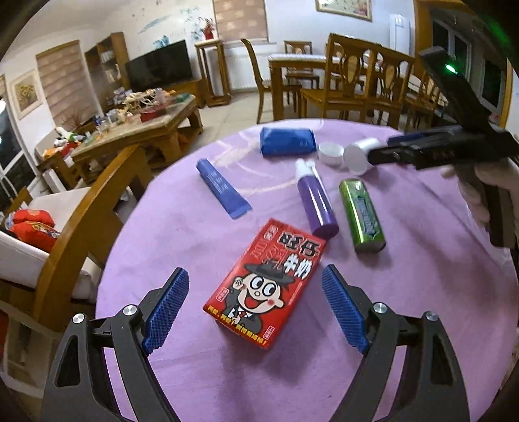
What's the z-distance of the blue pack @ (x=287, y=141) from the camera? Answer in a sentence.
In this image, the depth of the blue pack @ (x=287, y=141) is roughly 0.26 m.

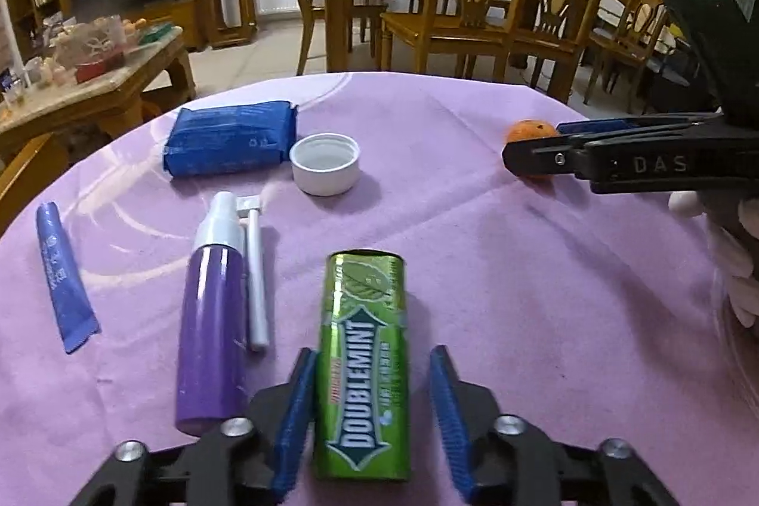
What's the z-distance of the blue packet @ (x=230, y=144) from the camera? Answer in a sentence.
In this image, the depth of the blue packet @ (x=230, y=144) is roughly 0.19 m.

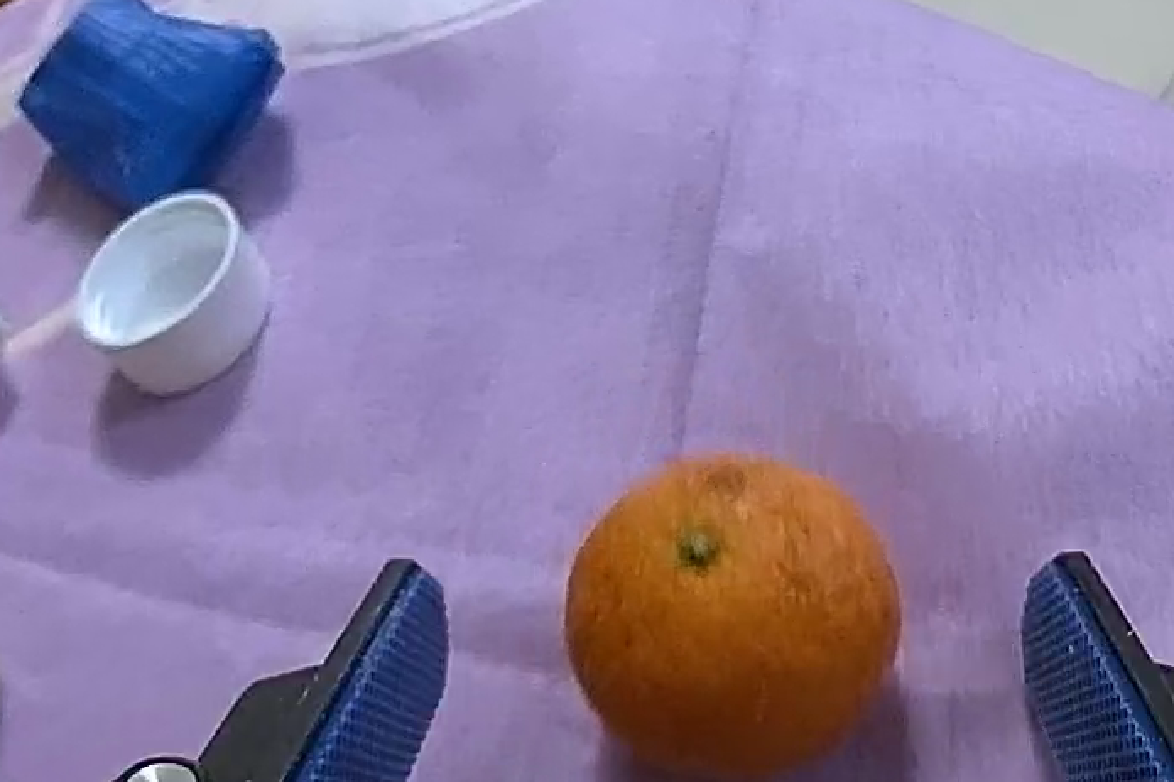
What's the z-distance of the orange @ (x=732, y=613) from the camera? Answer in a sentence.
In this image, the depth of the orange @ (x=732, y=613) is roughly 0.11 m.

